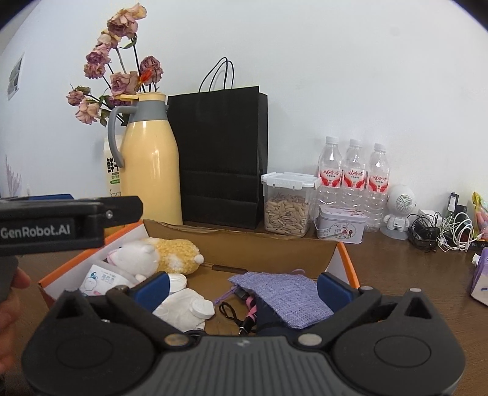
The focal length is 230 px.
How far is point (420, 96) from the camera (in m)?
0.403
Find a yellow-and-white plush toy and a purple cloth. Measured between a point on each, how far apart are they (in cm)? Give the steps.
Yellow-and-white plush toy: pixel (180, 256), depth ≈ 30.5 cm
Purple cloth: pixel (292, 296), depth ≈ 22.0 cm
Gap in the image plane ≈ 14.1 cm
Depth gap = 30.5 − 22.0 = 8.5 cm
Total distance = √(gap in the image plane² + depth gap²) = √(14.1² + 8.5²) = 16.5 cm
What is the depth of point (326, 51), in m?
0.443
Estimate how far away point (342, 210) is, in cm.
47.8
